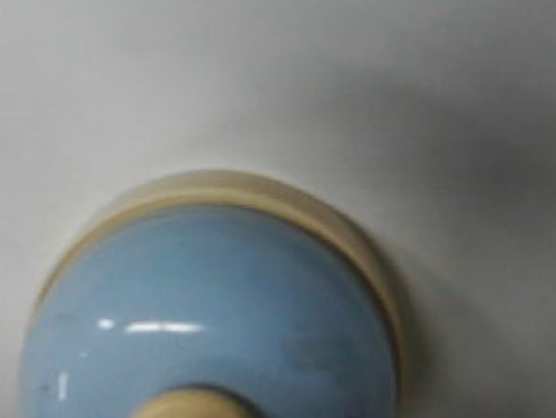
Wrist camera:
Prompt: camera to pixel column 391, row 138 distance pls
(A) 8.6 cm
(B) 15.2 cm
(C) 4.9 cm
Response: B

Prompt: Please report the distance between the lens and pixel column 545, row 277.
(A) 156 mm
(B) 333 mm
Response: A

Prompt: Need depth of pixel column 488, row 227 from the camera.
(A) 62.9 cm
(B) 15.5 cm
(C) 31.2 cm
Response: B

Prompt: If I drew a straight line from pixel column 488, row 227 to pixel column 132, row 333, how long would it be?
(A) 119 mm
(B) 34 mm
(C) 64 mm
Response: C

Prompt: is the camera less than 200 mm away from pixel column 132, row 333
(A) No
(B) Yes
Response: B

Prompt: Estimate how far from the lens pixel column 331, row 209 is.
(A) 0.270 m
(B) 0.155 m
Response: B

